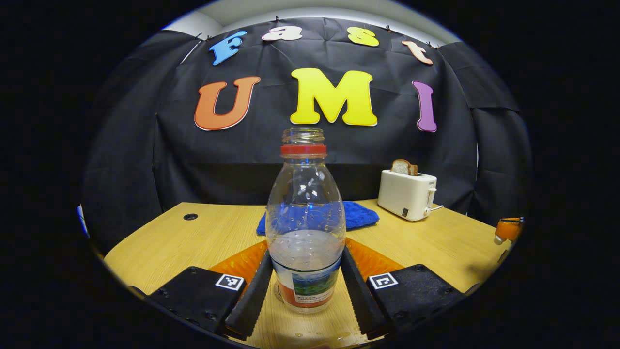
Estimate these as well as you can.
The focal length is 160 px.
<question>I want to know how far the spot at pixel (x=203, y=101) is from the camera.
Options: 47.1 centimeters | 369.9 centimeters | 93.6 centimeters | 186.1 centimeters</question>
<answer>47.1 centimeters</answer>
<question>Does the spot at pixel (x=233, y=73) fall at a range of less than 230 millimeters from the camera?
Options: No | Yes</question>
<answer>No</answer>
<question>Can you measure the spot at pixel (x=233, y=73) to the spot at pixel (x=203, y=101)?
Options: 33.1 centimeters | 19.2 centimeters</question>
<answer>19.2 centimeters</answer>
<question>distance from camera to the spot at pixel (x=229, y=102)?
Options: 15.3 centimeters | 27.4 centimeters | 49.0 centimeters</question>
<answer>49.0 centimeters</answer>
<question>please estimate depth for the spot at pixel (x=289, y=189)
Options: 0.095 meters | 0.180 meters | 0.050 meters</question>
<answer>0.095 meters</answer>
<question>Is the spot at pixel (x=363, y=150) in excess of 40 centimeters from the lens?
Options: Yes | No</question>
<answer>Yes</answer>
